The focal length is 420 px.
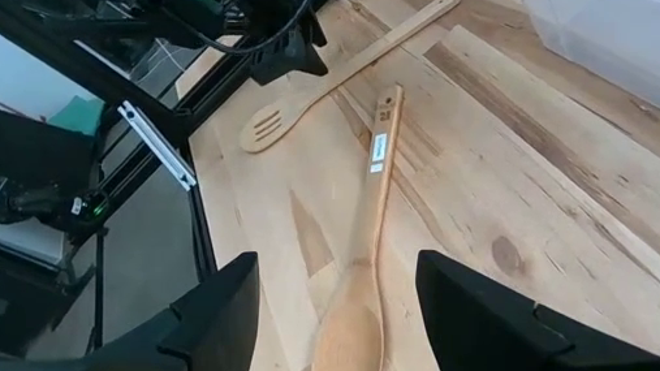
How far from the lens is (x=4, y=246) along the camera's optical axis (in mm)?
2415

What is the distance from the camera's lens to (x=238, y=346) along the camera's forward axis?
8.2 cm

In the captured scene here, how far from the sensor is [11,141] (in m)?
2.794

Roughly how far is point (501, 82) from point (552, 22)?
69mm

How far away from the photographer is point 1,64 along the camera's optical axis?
301.4cm

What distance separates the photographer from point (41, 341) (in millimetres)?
2460

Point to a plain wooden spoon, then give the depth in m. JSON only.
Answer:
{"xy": [356, 311], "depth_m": 0.338}

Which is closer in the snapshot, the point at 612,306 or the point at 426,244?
the point at 612,306

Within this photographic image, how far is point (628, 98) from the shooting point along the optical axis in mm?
304

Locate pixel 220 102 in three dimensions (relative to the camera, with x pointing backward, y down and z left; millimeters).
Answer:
(-638, -128, 168)

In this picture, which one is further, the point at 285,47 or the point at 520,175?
the point at 285,47

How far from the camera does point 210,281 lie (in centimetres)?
8.4

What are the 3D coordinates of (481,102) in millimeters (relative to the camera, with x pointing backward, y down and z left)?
(-372, -72, -129)

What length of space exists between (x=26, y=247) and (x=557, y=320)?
3203 mm

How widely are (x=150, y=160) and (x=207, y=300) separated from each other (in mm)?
645

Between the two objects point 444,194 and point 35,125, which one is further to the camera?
point 35,125

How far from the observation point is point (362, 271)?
0.352 meters

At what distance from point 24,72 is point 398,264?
3802 millimetres
